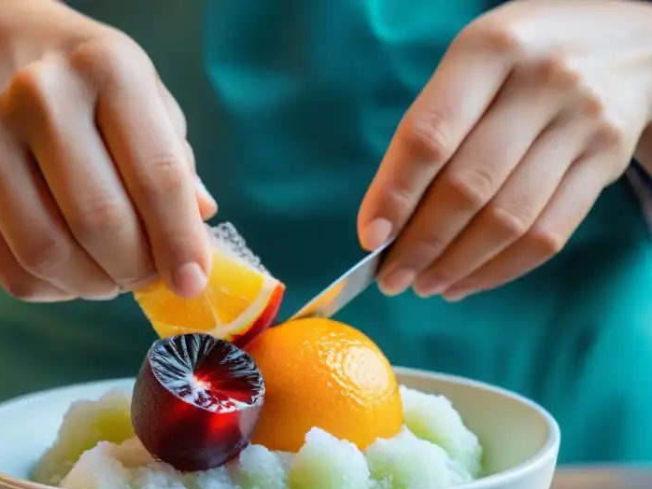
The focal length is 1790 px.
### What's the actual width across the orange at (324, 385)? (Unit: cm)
5.8

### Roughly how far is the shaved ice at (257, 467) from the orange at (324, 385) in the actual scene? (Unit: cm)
4.4

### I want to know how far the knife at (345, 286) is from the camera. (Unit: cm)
68.6

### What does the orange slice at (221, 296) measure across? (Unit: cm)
4.9

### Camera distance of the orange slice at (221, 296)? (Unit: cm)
66.6

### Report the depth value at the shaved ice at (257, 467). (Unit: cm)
60.6

